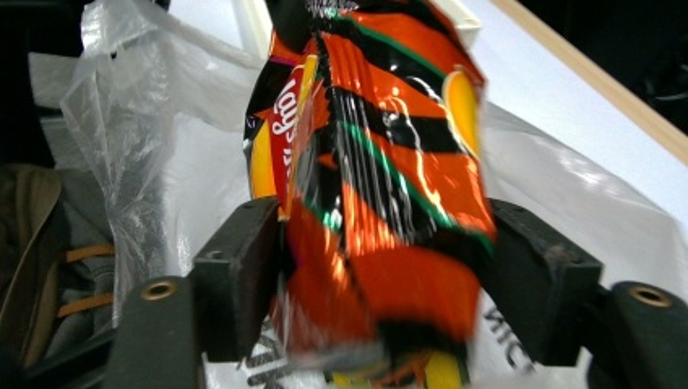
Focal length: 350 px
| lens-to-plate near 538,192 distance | Not in the image |
| snack bag pixel | 382,185 |
| range to pixel 409,21 | 87 millimeters |
| camera depth of pixel 78,274 | 336 millimeters |
